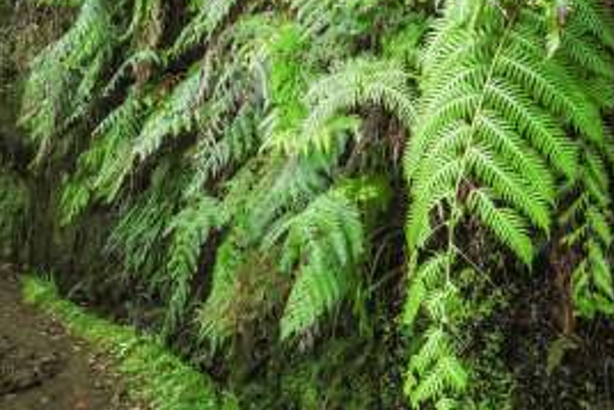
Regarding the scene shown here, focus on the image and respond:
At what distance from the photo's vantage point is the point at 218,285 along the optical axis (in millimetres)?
2553

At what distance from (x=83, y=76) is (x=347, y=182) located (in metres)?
2.59

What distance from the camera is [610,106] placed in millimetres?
1256

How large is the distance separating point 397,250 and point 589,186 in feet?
3.01

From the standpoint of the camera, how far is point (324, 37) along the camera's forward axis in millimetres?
1962

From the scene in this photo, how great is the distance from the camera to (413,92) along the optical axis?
1.63 m

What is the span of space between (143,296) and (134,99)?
161 cm

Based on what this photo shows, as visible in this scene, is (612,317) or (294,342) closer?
(612,317)

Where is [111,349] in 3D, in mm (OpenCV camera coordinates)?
(-1449, 1024, 3964)

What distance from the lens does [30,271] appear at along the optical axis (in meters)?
5.67

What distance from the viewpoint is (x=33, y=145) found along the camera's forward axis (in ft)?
17.9

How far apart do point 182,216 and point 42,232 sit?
135 inches

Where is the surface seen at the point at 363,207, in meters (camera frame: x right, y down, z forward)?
(0.21, -0.01, 1.98)

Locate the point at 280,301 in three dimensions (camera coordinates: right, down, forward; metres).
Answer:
(-0.12, 0.42, 2.45)

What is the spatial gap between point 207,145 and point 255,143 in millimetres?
258

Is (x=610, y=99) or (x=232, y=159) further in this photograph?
(x=232, y=159)

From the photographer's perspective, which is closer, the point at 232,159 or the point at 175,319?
the point at 232,159

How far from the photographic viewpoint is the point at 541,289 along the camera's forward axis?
1.75 m

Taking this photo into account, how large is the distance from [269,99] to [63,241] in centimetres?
384

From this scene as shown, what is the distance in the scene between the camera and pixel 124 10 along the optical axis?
10.9 ft

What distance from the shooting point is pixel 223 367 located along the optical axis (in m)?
3.26

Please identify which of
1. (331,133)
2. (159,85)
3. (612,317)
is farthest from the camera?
(159,85)

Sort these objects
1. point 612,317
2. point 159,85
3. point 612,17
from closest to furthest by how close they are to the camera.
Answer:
point 612,17 → point 612,317 → point 159,85
